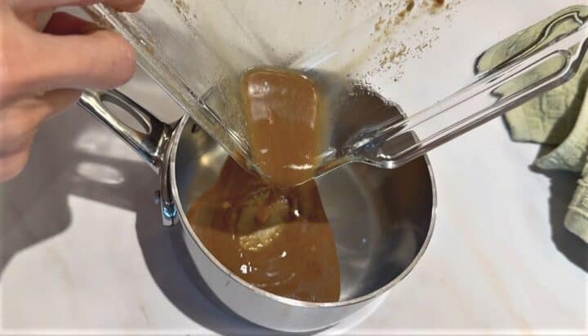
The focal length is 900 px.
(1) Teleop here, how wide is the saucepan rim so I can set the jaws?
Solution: approx. 14 centimetres
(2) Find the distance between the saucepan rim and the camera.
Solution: approx. 48 centimetres
